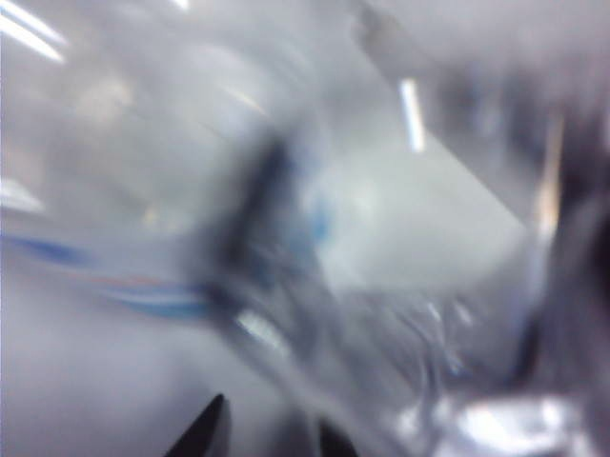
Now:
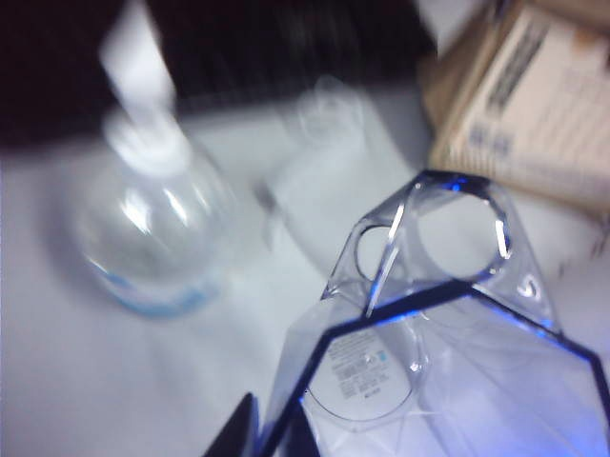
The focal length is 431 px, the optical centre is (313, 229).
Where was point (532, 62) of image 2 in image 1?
out of view
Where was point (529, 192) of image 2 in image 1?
out of view
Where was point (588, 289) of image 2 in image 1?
out of view
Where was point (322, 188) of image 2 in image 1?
out of view
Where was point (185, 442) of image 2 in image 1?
out of view
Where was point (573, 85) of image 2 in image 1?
out of view
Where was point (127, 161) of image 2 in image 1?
out of view
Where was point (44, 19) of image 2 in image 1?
out of view
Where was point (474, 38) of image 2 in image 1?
out of view
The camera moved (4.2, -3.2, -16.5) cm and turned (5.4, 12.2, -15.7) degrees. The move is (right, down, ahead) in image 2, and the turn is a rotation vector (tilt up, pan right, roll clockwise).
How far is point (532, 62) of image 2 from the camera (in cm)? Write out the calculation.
In image 1: out of view, so can't triangulate
Depth by eye: about 31.6 cm
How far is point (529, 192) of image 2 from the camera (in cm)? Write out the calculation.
In image 1: out of view, so can't triangulate
Depth by eye: about 38.8 cm
